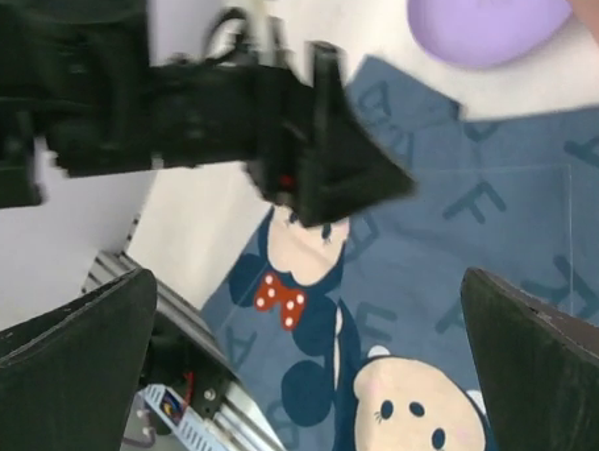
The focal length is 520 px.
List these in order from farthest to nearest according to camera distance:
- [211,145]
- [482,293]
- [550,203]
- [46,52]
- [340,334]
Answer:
[340,334], [550,203], [211,145], [46,52], [482,293]

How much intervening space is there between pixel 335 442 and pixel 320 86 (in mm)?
412

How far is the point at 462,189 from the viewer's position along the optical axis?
0.506 meters

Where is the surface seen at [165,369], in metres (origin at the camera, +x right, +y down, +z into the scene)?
(-0.172, 0.185, 0.676)

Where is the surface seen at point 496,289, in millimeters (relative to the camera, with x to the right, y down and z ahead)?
(48, 15, 123)

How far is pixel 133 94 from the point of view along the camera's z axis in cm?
24.1

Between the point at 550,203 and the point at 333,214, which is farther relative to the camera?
the point at 550,203

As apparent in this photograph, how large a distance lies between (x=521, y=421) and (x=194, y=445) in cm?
64.1

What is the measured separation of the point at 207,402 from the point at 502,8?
1.894ft

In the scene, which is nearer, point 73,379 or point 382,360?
point 73,379

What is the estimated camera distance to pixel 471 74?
0.527 metres

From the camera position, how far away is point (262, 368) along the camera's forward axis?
0.628m

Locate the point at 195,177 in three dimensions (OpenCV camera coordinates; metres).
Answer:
(-0.158, -0.073, 0.790)

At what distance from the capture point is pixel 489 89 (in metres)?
0.512

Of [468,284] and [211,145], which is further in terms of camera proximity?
[211,145]

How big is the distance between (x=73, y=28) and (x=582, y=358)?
202mm

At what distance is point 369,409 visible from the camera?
1.725ft

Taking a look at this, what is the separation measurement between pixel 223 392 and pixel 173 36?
1.921 ft

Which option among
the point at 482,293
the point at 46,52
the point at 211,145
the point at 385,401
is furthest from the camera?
the point at 385,401

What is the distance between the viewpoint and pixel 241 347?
2.153ft

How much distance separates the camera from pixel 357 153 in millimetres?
290

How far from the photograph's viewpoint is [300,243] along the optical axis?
62.9cm

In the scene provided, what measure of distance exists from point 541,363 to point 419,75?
0.517 meters
